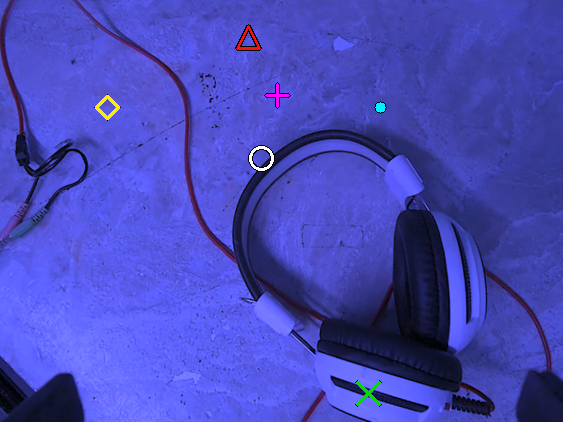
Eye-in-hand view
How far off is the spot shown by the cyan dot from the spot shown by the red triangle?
About 149 millimeters.
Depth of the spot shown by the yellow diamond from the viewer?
About 438 millimeters.
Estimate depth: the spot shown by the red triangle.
About 441 millimeters.
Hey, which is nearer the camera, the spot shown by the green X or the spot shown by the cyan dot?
The spot shown by the green X.
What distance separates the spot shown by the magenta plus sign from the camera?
About 431 millimeters.
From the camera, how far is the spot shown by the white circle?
About 423 millimeters.
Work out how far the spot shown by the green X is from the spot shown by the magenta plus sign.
About 256 millimeters.
